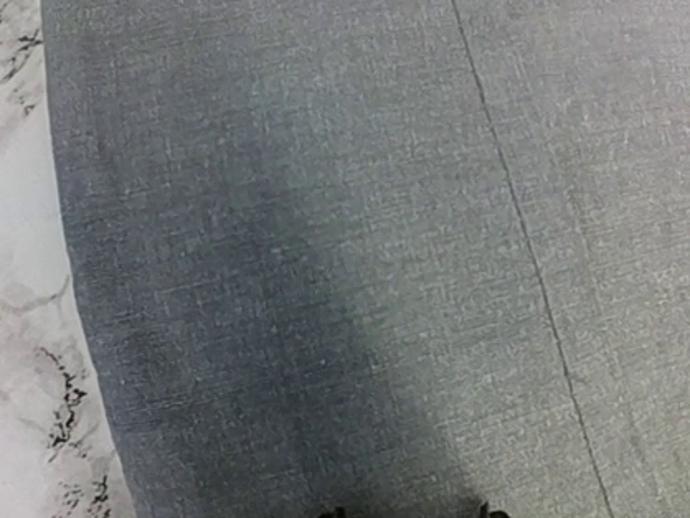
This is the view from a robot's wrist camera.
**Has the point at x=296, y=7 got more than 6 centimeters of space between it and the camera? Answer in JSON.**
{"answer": true}

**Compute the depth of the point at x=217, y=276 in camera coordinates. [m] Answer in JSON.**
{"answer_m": 0.098}

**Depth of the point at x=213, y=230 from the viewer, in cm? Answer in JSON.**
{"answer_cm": 9.8}

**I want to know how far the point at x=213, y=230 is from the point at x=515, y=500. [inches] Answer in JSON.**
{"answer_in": 3.0}

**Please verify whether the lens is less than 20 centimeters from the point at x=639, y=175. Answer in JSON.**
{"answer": true}

